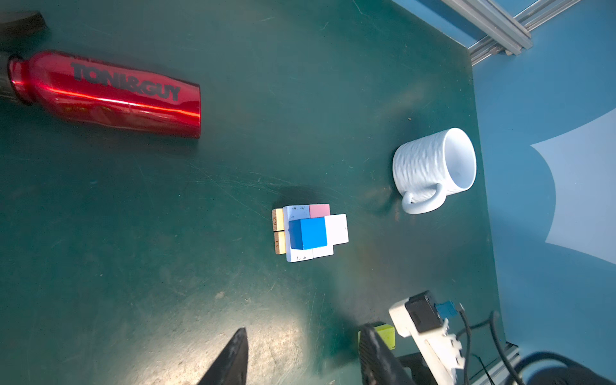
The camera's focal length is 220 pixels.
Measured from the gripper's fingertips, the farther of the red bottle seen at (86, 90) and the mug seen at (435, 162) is the mug.
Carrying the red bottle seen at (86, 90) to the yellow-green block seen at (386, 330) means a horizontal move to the right in the frame.
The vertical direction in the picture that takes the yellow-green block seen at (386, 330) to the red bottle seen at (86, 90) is up.
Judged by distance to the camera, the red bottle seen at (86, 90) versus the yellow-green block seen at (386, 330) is closer.
